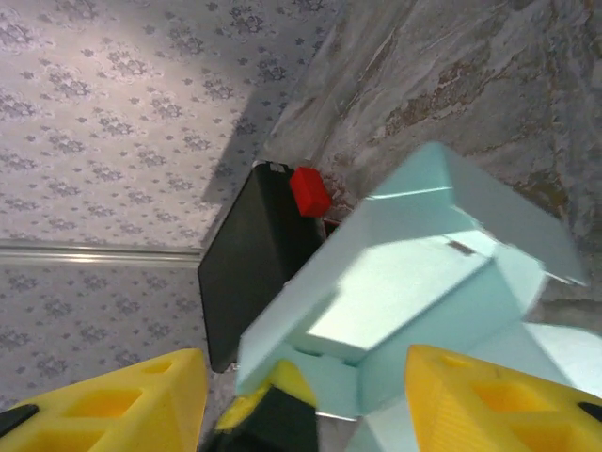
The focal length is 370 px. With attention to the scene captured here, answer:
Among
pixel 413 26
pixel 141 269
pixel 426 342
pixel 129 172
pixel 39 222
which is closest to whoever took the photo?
pixel 426 342

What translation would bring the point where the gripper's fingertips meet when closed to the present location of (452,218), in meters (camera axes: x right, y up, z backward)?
(0.066, 0.039, -0.071)

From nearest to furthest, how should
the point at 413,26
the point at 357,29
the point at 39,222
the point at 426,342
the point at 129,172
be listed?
the point at 426,342 → the point at 413,26 → the point at 357,29 → the point at 129,172 → the point at 39,222

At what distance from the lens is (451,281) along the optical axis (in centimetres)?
23.7

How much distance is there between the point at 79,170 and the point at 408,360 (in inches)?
27.48

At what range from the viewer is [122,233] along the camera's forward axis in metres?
0.817

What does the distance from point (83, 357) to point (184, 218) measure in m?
0.340

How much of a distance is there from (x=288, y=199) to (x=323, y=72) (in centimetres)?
18.1

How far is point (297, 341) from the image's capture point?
26.9 cm

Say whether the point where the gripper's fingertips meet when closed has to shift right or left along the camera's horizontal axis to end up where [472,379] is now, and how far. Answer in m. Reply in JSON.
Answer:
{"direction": "right", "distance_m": 0.033}

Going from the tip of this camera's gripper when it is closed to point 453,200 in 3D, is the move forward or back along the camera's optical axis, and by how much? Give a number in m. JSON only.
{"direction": "forward", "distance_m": 0.064}

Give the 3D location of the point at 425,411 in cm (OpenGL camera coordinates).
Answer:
(2.7, -4.1, -8.1)

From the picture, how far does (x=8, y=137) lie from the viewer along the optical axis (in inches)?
21.64

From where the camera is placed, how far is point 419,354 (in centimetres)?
8.5

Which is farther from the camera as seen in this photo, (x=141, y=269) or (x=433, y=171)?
(x=141, y=269)

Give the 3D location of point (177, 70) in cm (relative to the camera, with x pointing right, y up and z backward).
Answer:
(-17.9, 22.4, -52.3)

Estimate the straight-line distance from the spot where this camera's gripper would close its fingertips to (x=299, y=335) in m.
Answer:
0.178

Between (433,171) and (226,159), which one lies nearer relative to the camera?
(433,171)

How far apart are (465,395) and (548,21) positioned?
0.967 feet

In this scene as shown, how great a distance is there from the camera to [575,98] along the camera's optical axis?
0.238m

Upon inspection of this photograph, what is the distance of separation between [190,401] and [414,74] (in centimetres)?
36.0

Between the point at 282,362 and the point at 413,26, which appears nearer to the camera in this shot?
the point at 282,362

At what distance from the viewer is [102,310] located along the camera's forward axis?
0.784 metres

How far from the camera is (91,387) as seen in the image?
7.1 cm

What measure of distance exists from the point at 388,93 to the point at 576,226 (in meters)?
0.225

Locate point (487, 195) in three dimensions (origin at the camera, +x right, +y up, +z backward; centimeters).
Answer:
(8.9, 1.5, -17.6)

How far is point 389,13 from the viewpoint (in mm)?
393
